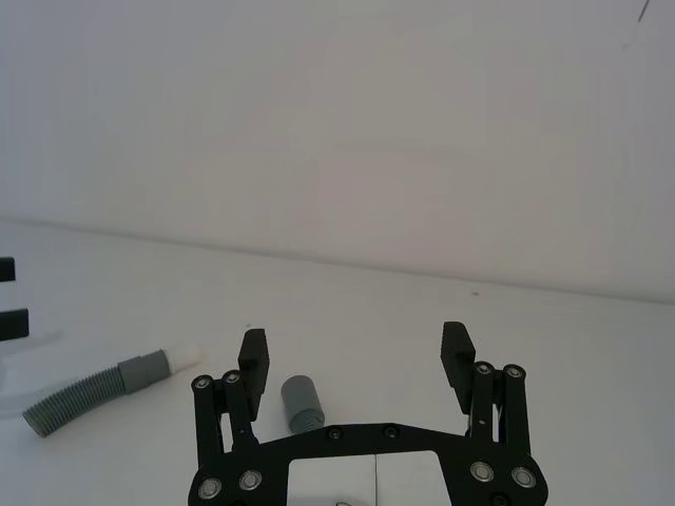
<question>Measure the point at column 516, row 478 to the point at column 235, row 355, straight line. I need it in millimeters. Don't use digits.</question>
<answer>three hundred thirty-three millimetres</answer>
<question>Compute the depth of the point at column 516, row 478 in camera coordinates. I need it in millimeters. Don't use digits.</question>
<answer>one hundred three millimetres</answer>
<question>Not the pixel distance, the real one: how far is the point at column 657, row 438 from the point at column 236, row 194? I need it in millimeters. Don't use digits.</question>
<answer>five hundred seventeen millimetres</answer>
<question>Camera distance of the point at column 235, row 355? I need it in millimeters. Don't use digits.</question>
<answer>four hundred millimetres</answer>
<question>what depth is the point at column 236, row 194 at
I need it in millimeters. Don't use digits.</question>
<answer>five hundred sixty-three millimetres</answer>
